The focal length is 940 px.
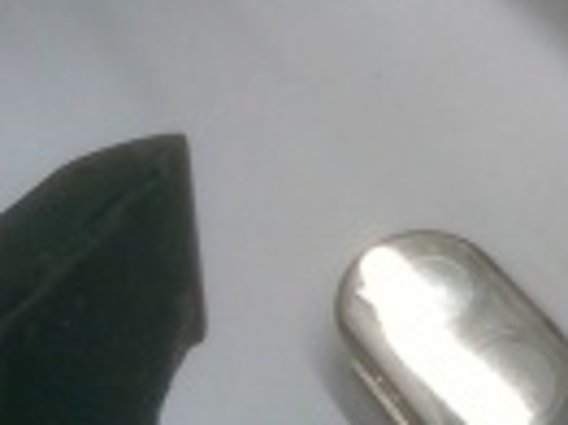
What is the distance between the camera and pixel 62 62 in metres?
0.30

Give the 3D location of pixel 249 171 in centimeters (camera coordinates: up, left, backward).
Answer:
(1.2, 0.8, -27.1)

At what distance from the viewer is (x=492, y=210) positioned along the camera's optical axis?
0.828ft

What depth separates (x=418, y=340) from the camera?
21.3 centimetres

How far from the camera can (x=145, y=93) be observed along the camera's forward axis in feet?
0.96

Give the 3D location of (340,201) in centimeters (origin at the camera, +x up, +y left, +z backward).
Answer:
(0.3, -1.6, -26.0)

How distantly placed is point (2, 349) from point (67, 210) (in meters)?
0.02

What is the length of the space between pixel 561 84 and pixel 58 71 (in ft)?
0.50

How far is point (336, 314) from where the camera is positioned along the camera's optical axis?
0.22 m

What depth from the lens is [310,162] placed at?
26.9cm

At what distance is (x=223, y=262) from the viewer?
25.4 centimetres

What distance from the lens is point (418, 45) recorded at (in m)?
0.29

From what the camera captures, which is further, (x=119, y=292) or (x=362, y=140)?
(x=362, y=140)

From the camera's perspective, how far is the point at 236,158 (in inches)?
10.79

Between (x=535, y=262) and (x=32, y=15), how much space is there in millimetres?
180

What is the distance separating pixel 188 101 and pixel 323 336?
9.0 cm

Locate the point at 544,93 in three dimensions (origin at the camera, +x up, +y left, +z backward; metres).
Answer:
(0.036, -0.078, -0.275)

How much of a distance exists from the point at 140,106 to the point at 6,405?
0.23m

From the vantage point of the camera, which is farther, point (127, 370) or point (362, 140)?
point (362, 140)
